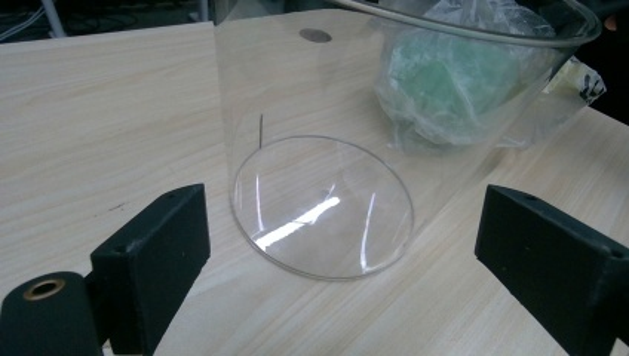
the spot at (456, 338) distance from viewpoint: 18.8 centimetres
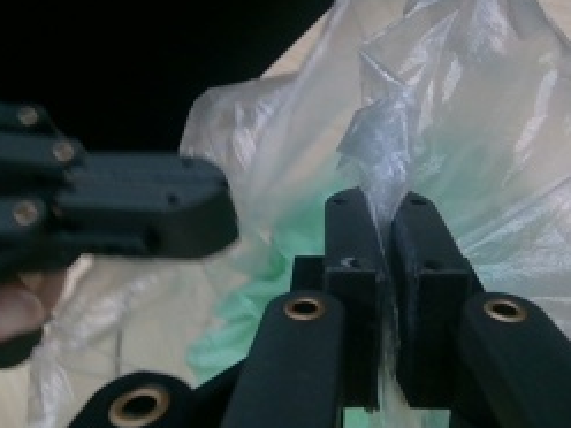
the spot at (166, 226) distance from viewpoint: 12.7 centimetres
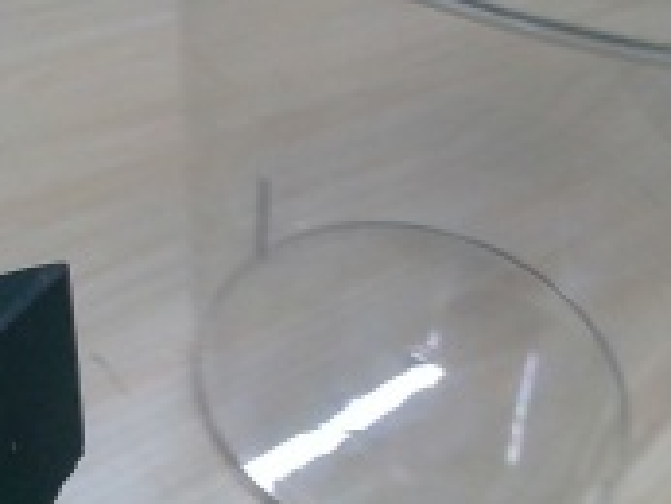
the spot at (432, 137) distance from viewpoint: 12.9 centimetres
